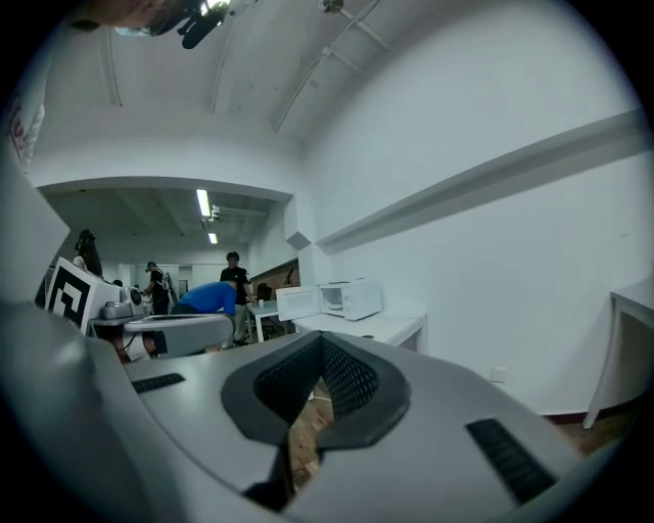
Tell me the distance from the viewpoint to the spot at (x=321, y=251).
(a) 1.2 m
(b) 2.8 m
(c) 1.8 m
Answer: c
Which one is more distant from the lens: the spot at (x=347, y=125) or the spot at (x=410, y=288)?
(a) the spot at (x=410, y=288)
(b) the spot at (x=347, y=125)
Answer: b
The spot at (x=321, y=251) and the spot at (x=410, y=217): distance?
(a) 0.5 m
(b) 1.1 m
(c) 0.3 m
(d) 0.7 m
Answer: b
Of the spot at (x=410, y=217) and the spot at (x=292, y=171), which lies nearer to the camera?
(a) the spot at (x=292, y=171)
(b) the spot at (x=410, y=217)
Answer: b
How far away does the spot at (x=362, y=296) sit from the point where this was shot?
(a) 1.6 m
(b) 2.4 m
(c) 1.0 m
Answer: c
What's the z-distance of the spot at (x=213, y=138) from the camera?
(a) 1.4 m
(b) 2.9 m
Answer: a
